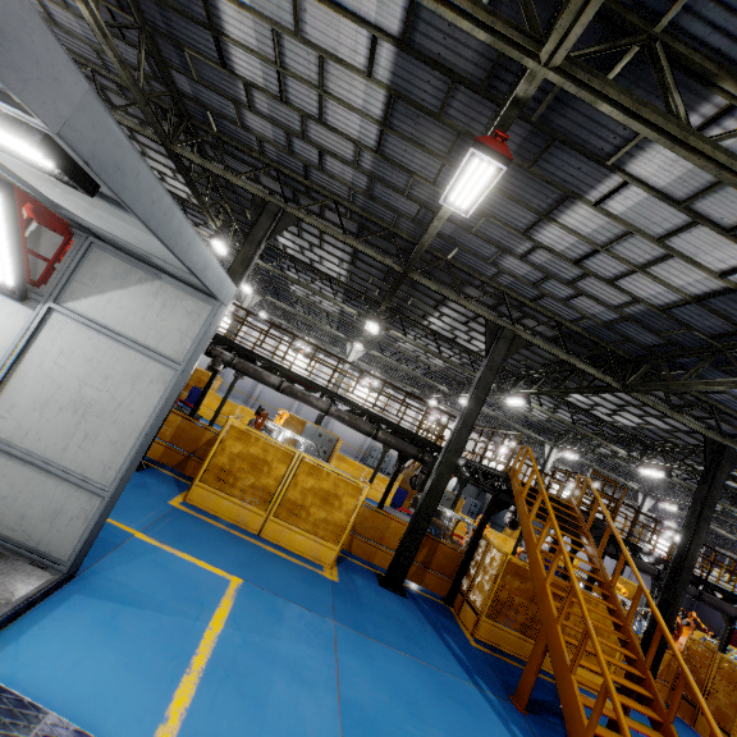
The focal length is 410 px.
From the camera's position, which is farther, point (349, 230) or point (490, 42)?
point (349, 230)

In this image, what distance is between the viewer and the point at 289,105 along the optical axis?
356 inches

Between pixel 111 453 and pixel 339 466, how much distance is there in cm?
1845

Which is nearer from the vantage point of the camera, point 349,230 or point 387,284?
point 349,230

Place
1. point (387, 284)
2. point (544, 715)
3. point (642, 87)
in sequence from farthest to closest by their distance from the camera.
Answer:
point (387, 284), point (544, 715), point (642, 87)

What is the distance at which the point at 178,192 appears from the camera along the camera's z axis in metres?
18.7

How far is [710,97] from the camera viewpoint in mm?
5108

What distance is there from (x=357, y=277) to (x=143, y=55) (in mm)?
10141

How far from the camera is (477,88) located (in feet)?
21.2

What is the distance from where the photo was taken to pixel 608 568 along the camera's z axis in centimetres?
4361

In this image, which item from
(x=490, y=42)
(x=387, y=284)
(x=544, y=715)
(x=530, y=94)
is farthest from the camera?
(x=387, y=284)

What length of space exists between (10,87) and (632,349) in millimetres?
14223

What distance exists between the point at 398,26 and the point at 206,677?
9.37 m

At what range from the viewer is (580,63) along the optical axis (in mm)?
4486

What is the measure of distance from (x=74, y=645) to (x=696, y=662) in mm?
16964

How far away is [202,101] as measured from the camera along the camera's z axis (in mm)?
10688

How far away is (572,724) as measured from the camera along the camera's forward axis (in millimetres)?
6847

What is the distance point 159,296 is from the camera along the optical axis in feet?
18.8

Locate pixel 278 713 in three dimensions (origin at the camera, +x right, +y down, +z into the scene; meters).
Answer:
(-1.10, 4.19, 5.04)

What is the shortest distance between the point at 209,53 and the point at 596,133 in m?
8.06

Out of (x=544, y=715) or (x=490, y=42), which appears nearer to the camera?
(x=490, y=42)

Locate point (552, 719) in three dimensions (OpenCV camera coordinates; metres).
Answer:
(3.69, 7.06, 8.27)

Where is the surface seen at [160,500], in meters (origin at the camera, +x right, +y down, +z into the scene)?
(-4.71, 2.99, 9.35)
